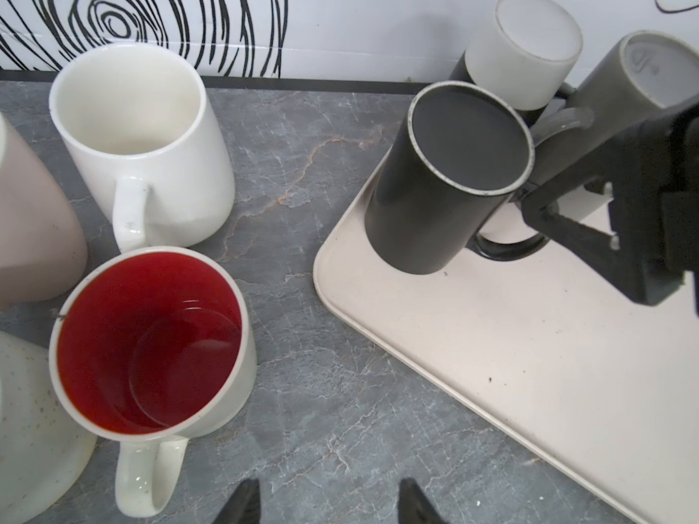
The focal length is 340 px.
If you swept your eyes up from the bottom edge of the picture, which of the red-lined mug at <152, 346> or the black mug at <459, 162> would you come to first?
the red-lined mug
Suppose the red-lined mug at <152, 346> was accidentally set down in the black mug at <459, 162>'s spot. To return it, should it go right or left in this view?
left
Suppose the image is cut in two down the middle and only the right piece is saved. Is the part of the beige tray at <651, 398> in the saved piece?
yes
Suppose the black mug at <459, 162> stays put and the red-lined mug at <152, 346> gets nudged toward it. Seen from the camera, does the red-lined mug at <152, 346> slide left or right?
right
